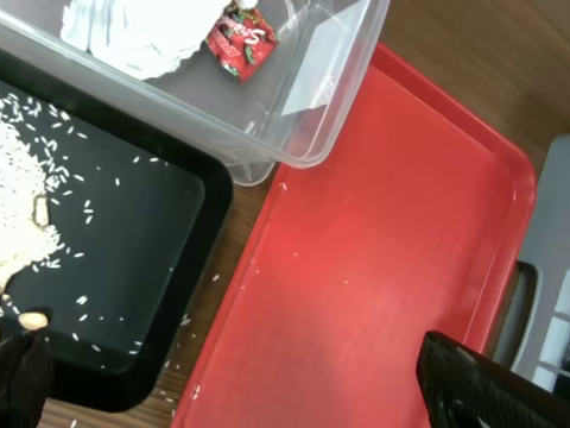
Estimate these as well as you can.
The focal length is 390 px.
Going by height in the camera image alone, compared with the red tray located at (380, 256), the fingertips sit lower.
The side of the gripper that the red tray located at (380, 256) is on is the right.
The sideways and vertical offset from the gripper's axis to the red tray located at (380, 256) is 14.0 cm right and 12.6 cm down.
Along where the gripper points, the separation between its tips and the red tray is 24.6 cm.
